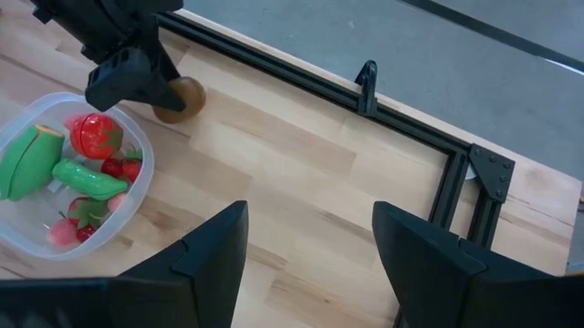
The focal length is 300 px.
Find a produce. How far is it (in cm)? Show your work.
Position in the image: (92, 183)
Endpoints: (54, 168), (119, 193)
Size in pixels = √((119 − 54)² + (193 − 168)²) = 70 px
Real size ≈ 7.6 cm
Depth = focal length × real size / size in pixels = 300 × 7.6 / 70 = 32.6 cm
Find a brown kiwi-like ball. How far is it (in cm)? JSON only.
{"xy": [187, 87], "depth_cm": 35.2}
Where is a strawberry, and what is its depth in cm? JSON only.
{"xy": [112, 169], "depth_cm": 34.7}
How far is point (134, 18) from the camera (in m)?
0.27
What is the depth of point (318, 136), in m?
0.40
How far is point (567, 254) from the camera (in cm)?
37.5
